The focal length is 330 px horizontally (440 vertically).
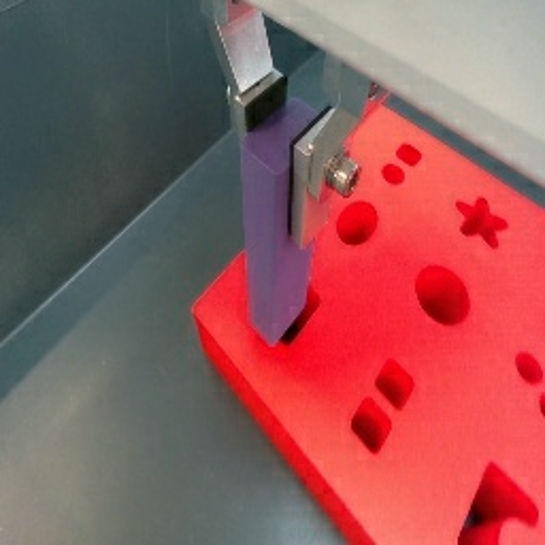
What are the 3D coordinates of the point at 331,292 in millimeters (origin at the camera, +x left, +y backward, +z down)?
(-43, -221, 10)

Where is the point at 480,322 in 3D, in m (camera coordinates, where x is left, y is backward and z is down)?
(-0.137, -0.211, 0.024)

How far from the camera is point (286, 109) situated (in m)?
0.133

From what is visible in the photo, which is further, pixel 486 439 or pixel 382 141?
pixel 382 141

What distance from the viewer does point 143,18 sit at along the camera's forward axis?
0.270 meters

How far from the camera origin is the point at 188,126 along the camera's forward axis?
0.328m

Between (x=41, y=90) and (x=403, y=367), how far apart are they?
11.08 inches

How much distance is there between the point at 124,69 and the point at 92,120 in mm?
41

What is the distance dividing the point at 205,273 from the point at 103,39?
0.517 feet

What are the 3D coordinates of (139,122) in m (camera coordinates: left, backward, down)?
(0.112, -0.291, -0.099)

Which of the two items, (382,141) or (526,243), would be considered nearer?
(526,243)

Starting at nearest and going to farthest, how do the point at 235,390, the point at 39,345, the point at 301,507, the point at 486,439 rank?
1. the point at 486,439
2. the point at 301,507
3. the point at 235,390
4. the point at 39,345

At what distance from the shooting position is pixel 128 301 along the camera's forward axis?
27.6cm

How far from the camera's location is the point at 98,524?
0.676 ft

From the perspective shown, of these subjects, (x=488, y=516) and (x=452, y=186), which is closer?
(x=488, y=516)

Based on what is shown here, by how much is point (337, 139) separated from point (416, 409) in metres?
0.138

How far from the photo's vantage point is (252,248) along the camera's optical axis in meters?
0.158

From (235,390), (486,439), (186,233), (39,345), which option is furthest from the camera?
(186,233)

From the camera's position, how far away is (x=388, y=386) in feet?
0.691

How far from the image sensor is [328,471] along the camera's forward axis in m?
0.174

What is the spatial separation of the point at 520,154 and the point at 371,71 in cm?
3.2

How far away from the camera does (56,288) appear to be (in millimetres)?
278

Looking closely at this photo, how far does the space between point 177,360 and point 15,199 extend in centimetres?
14.7
